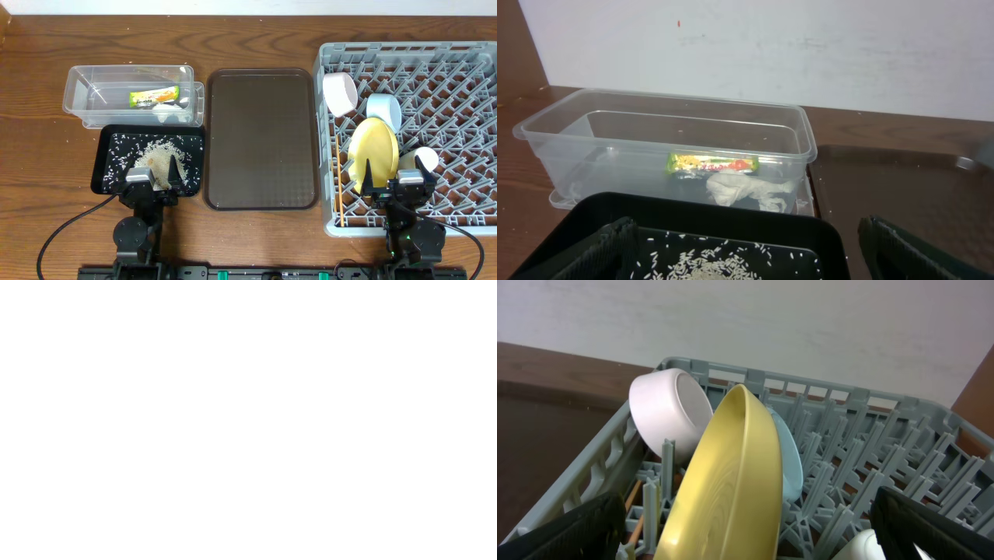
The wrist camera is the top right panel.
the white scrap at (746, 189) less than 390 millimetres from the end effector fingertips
yes

